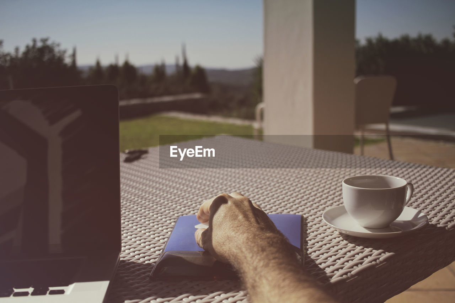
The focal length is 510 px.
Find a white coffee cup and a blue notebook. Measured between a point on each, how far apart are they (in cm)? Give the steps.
White coffee cup: at (375, 198), depth: about 72.4 cm
Blue notebook: at (201, 260), depth: about 67.6 cm
Offset across the image: about 25.7 cm
Depth offset = 72.4 - 67.6 = 4.8 cm
Straight-line distance = sqrt(offset across the image^2 + depth offset^2) = sqrt(25.7^2 + 4.8^2) = 26.1 cm
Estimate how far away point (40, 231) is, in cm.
68.6
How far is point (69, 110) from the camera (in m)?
0.699
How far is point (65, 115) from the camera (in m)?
0.698
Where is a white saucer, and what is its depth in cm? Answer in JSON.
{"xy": [390, 231], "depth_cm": 74.0}
